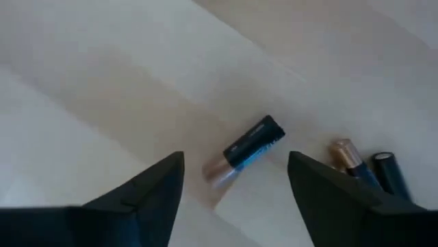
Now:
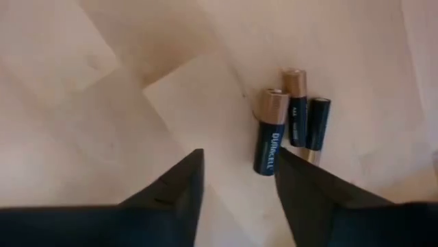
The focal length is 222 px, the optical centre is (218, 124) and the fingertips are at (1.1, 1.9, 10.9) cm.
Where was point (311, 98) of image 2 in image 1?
[370, 158]
